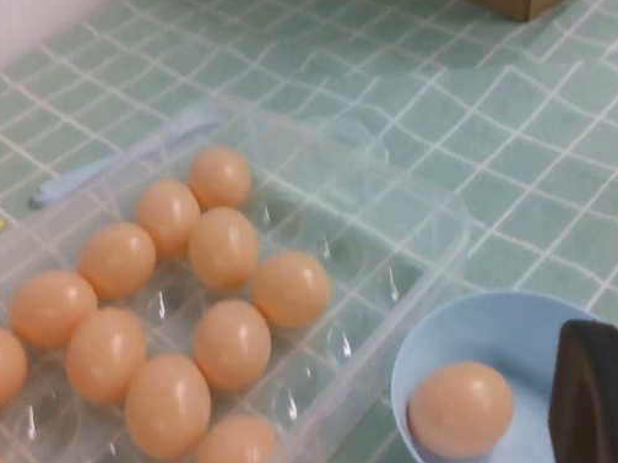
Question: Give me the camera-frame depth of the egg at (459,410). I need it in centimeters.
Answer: ~35.3 centimeters

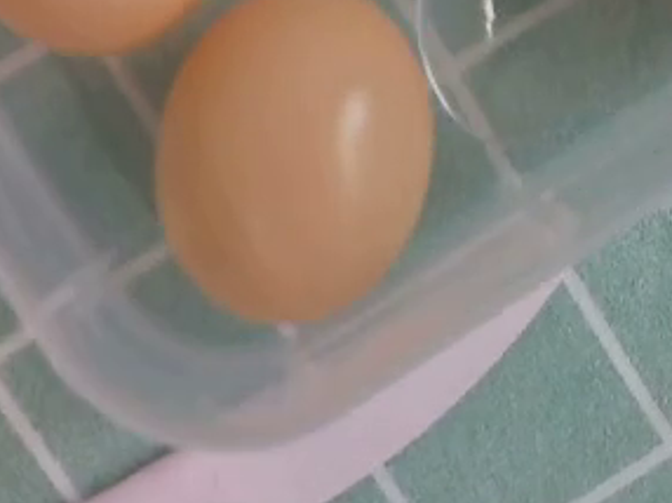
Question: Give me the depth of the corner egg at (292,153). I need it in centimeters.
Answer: ~20.5 centimeters

